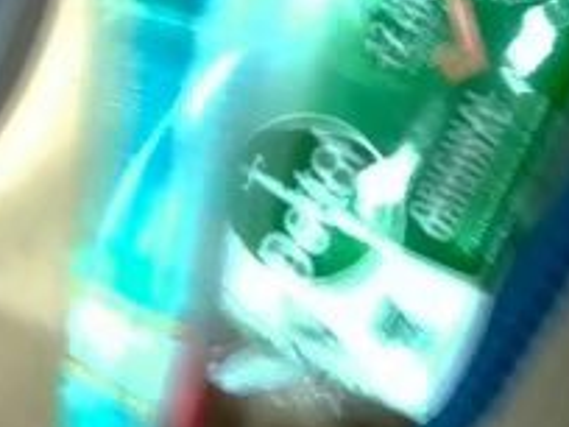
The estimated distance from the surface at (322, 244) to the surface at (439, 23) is 0.04 m.
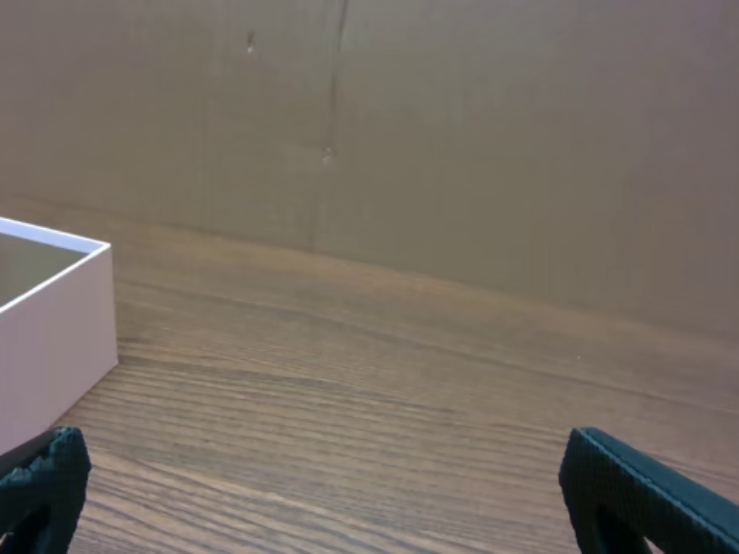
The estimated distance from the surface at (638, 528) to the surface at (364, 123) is 0.53 m.
